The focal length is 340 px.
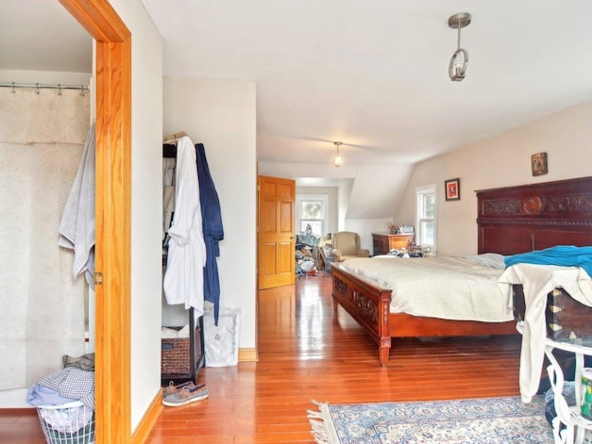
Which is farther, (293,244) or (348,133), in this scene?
(293,244)

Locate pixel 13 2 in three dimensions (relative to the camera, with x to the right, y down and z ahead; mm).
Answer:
(-1439, -1121, 1713)

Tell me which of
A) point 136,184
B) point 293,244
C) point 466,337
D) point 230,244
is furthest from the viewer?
point 293,244

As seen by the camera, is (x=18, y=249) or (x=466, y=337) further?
(x=466, y=337)

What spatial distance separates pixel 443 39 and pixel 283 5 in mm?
1069

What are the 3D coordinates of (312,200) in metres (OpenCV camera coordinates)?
(0.43, -0.58, 8.99)

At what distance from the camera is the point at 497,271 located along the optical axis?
340 cm

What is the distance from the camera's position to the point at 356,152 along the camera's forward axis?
5.60 m

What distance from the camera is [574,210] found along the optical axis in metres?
3.29

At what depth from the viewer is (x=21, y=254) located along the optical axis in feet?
6.70

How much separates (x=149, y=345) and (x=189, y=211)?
2.86 feet

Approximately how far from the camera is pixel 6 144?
203 cm

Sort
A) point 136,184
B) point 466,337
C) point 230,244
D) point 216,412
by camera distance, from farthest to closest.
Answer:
point 466,337 > point 230,244 > point 216,412 > point 136,184

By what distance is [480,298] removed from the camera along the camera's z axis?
291 cm

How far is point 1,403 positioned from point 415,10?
338 cm

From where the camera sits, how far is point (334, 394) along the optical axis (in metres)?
2.32

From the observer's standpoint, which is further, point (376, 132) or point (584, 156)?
point (376, 132)

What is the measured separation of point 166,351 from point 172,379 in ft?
0.69

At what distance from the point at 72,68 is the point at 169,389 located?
2.34 m

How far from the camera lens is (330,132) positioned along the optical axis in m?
4.41

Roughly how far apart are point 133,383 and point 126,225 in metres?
0.82

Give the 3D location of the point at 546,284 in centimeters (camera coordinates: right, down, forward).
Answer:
(110, 27, 148)

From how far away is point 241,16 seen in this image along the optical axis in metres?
1.94
